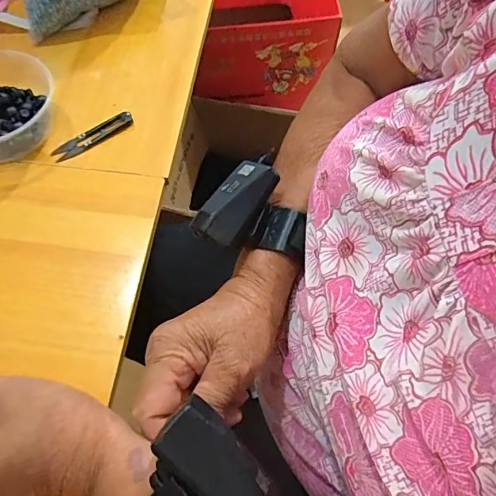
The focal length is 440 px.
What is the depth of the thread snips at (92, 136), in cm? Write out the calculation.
Edges: (53, 157), (132, 115)
Real span: about 10.6 cm
Apparent span = sqrt((132 - 53)^2 + (157 - 115)^2) = 89 px
Depth = focal length * real span / apparent span = 440 * 10.6 / 89 = 52.4 cm
